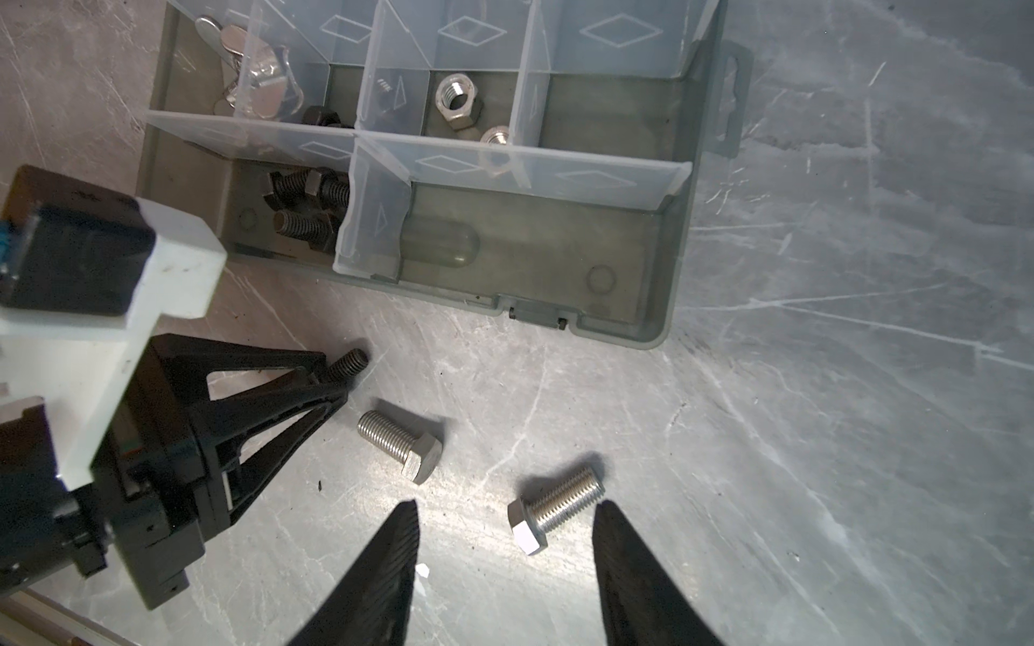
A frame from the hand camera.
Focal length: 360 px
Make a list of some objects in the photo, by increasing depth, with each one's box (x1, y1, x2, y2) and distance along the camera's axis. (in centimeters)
- silver hex bolt: [507, 467, 604, 556], 18.2 cm
- silver hex bolt: [358, 410, 443, 484], 19.4 cm
- clear plastic organizer box: [146, 0, 749, 282], 19.8 cm
- silver hex nut: [435, 73, 482, 131], 21.7 cm

